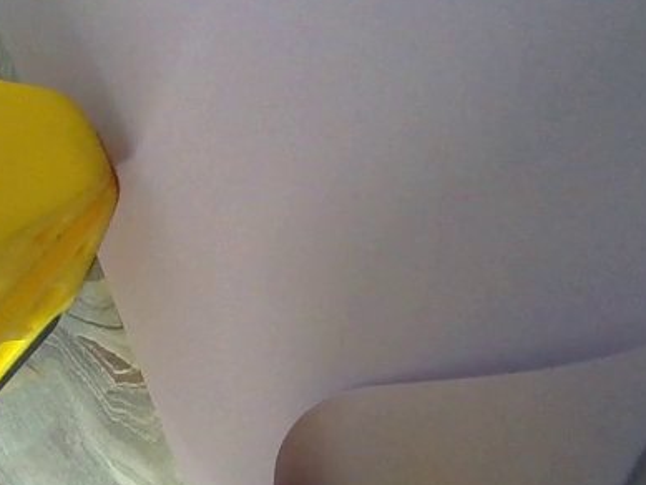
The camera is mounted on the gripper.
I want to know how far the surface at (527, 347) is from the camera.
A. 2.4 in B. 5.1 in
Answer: A. 2.4 in
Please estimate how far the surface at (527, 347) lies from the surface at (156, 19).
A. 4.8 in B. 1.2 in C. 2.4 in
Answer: C. 2.4 in
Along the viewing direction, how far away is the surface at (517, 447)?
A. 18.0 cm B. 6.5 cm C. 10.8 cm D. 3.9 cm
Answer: B. 6.5 cm
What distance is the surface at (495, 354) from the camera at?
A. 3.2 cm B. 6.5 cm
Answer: B. 6.5 cm
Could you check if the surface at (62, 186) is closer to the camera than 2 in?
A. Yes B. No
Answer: B. No
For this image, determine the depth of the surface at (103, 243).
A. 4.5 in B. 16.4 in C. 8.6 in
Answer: A. 4.5 in
